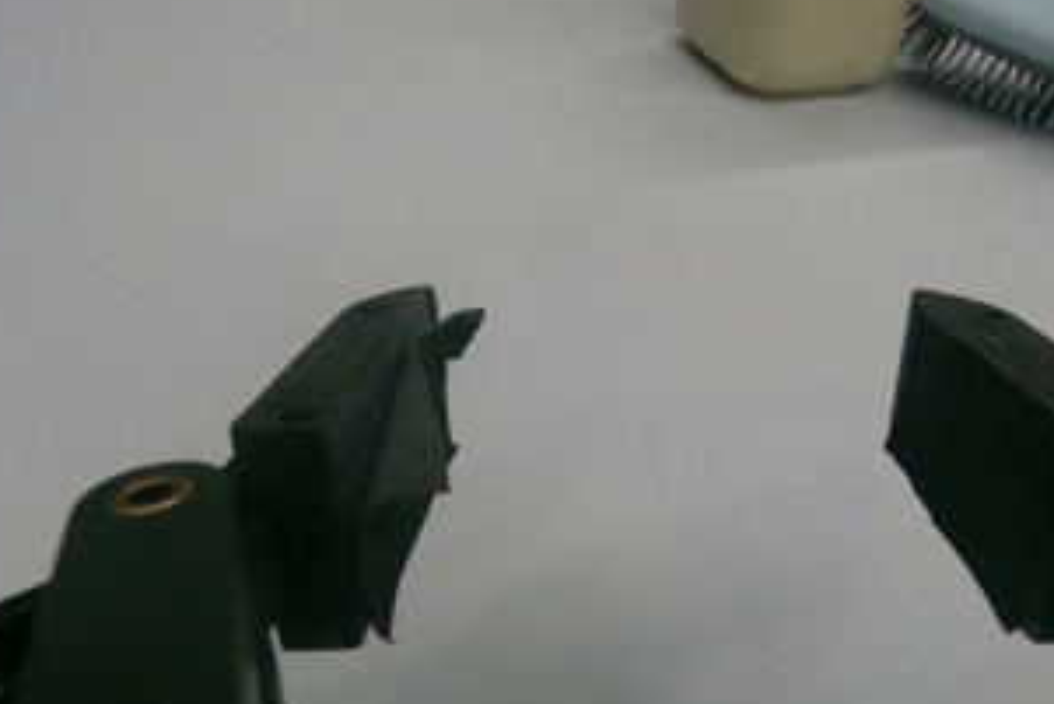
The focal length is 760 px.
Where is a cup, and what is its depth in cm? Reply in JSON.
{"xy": [796, 26], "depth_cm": 29.2}
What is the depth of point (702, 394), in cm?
19.0
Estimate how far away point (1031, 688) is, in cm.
14.4
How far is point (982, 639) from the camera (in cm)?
15.1
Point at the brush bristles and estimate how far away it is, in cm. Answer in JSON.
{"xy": [1013, 82], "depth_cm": 33.9}
